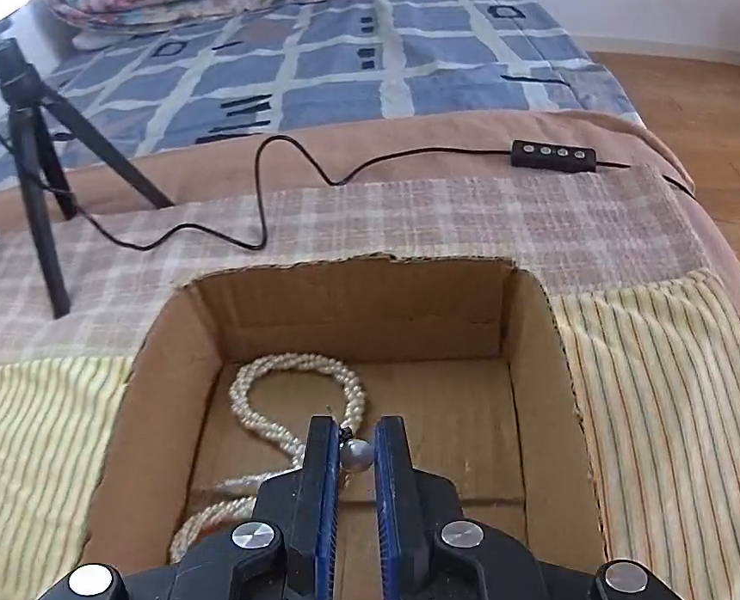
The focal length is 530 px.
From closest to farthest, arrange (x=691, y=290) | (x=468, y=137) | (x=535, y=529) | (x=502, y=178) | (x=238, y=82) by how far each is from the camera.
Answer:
(x=535, y=529), (x=691, y=290), (x=502, y=178), (x=468, y=137), (x=238, y=82)

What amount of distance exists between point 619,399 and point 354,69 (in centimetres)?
52.8

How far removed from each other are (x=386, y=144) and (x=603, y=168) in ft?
0.593

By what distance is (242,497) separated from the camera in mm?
223

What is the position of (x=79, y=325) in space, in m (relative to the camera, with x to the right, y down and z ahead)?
(-0.199, 0.018, 0.325)

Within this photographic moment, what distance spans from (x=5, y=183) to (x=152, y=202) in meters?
0.299

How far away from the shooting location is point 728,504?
18.9cm

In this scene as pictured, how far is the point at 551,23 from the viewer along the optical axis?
713 millimetres

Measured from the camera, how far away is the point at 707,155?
96.7cm

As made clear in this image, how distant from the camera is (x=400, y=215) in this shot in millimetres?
364

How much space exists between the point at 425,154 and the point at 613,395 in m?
0.256

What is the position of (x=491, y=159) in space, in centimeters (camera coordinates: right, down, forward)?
(9.8, -11.2, 40.6)

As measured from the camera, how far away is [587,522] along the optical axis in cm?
15.0

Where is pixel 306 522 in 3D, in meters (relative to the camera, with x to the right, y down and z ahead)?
(-0.010, 0.036, 0.081)

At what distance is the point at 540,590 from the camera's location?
0.065 meters

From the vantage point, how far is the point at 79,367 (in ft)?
0.949

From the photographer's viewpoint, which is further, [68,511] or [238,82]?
[238,82]

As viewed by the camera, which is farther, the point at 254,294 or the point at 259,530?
the point at 254,294

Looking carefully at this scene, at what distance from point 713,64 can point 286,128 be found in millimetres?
1564

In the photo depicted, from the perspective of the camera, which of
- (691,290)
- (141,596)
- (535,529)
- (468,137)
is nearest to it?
(141,596)

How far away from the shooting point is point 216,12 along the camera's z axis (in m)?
0.910

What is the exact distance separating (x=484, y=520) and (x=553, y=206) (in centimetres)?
23.0

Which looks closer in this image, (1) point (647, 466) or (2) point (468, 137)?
(1) point (647, 466)
